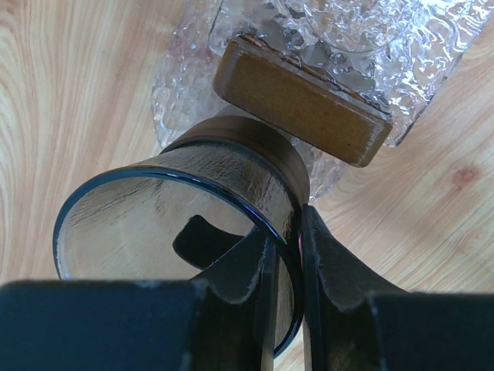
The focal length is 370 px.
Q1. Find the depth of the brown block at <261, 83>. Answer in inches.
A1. 4.6 inches, roughly.

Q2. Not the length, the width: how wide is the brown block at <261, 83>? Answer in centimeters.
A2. 2.0 centimeters

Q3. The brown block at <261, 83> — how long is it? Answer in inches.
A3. Somewhere around 2.3 inches.

